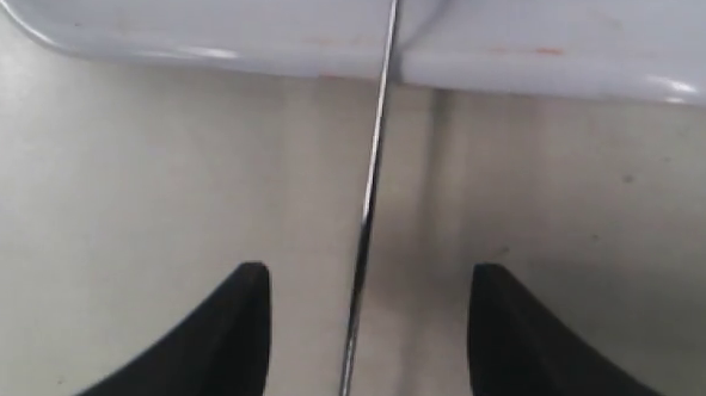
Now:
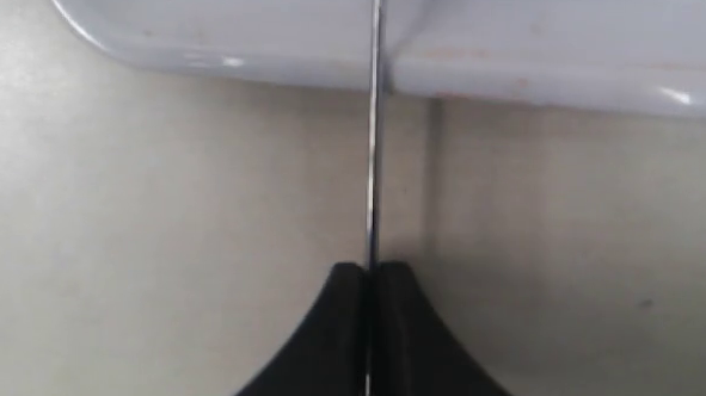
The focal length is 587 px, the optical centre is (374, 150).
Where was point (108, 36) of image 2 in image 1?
[46, 29]
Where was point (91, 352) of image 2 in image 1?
[48, 308]
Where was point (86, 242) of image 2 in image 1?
[39, 212]
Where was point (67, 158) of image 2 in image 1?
[19, 137]
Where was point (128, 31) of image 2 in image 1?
[64, 25]
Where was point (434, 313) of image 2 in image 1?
on the gripper
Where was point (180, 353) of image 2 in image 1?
[124, 307]
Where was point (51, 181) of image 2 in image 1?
[6, 158]
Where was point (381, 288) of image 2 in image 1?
on the gripper
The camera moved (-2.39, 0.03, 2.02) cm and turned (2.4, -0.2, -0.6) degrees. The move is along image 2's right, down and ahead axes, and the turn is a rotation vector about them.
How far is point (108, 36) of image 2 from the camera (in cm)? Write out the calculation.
Same point in image 1: (46, 29)
Lens distortion: small
Corrected for the turn = (46, 29) rotated by (-2.4, 0.2, 0.6) degrees = (52, 51)
Disparity in x = 52 - 108 = -56 px
Pixels from centre = 52 - 374 = -322 px
Depth = (focal length · move right - pixels from centre · move ahead) / disparity = (587 · (-2.39) - (-322) · 2.02) / (-56) = (-1402.93 - (-650.44)) / (-56) = -752.49 / (-56) = 13.4 cm
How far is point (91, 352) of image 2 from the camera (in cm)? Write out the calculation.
Same point in image 1: (48, 308)
Lens distortion: small
Corrected for the turn = (48, 308) rotated by (-2.4, 0.2, 0.6) degrees = (45, 331)
Disparity in x = 45 - 91 = -46 px
Pixels from centre = 45 - 374 = -329 px
Depth = (focal length · move right - pixels from centre · move ahead) / disparity = (587 · (-2.39) - (-329) · 2.02) / (-46) = (-1402.93 - (-664.58)) / (-46) = -738.35 / (-46) = 16.1 cm
